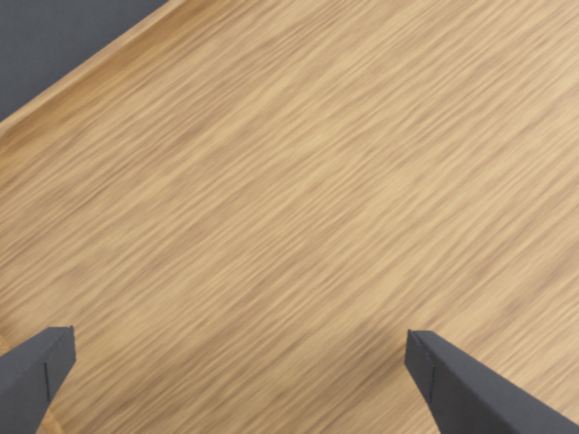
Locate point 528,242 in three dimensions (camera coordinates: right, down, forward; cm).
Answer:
(7.9, 0.9, 17.2)

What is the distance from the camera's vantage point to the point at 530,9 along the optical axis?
192 mm

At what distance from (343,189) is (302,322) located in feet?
0.155

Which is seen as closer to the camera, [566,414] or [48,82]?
[566,414]

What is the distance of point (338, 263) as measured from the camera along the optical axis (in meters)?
0.169

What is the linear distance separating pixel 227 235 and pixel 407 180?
6.5cm

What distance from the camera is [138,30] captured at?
174 mm

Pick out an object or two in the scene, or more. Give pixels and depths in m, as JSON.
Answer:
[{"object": "tray", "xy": [315, 215], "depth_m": 0.172}]

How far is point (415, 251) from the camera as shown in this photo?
0.170m

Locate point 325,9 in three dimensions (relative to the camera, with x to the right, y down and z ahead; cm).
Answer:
(1.3, -7.9, 19.0)

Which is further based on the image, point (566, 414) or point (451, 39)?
point (451, 39)

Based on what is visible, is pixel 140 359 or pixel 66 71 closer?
pixel 140 359

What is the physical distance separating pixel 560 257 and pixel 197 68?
141 millimetres

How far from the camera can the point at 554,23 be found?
0.625ft

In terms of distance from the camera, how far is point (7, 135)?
16.7 cm

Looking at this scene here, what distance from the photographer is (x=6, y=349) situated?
0.157 m

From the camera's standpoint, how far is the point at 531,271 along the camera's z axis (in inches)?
6.68

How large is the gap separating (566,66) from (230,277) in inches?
5.56
